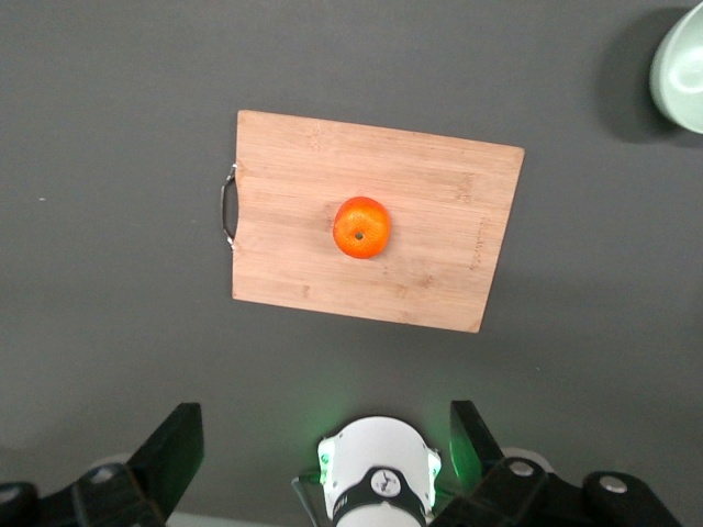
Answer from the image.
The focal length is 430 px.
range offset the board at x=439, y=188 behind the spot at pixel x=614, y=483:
40.3 centimeters
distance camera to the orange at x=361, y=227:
46.4 centimeters
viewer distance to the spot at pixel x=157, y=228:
54.7 centimeters
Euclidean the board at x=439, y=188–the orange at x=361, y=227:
11.0 centimeters
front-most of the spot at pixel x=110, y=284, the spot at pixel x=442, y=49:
the spot at pixel x=442, y=49
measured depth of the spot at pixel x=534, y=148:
49.1 centimeters
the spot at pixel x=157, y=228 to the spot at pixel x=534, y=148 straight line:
47.4 centimeters
